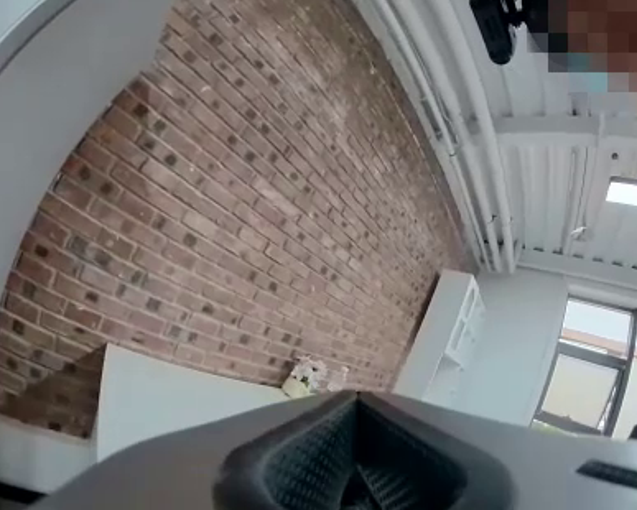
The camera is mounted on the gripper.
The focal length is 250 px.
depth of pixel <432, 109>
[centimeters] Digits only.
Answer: 122.3
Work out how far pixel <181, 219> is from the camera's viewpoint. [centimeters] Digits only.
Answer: 67.6
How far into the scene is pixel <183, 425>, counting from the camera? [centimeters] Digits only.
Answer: 44.3
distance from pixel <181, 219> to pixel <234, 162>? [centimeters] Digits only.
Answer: 23.4
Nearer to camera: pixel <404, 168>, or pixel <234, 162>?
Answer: pixel <234, 162>
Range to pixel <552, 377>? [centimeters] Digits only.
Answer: 169.4
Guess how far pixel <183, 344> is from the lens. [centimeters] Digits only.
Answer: 70.8
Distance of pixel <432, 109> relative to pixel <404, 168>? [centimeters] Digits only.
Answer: 39.2
